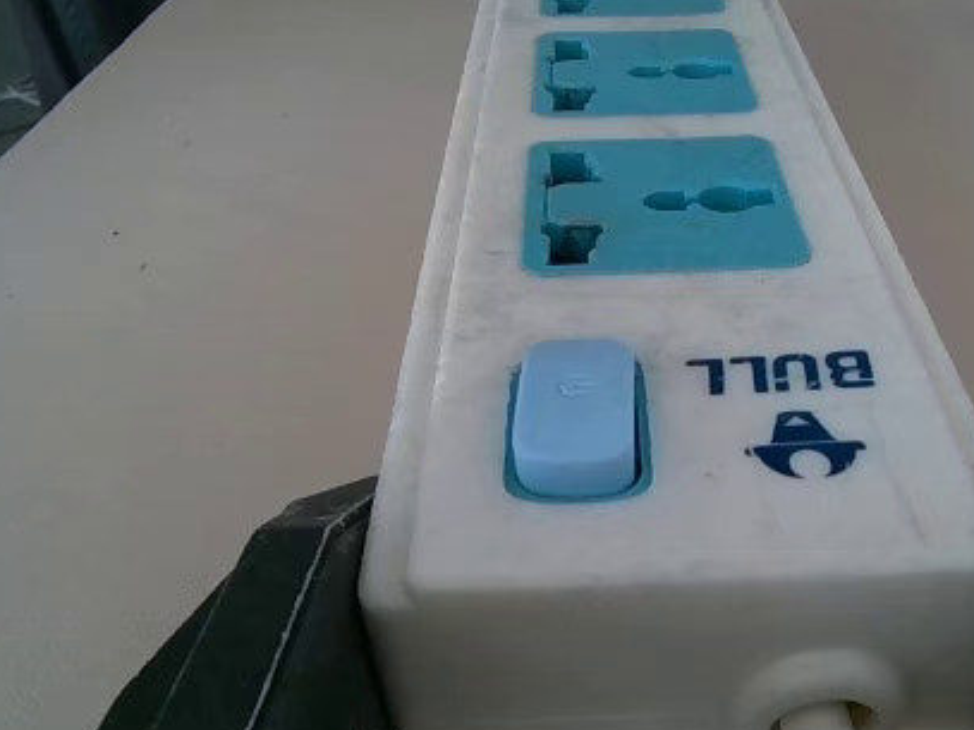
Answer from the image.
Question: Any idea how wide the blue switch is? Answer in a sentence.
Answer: For the blue switch, the width is 0.4 in.

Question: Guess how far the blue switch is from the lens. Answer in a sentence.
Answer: The blue switch lies at roughly 3.2 in from the camera.

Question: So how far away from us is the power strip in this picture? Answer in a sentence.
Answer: Looking through the camera, the power strip is about 3.1 in away.

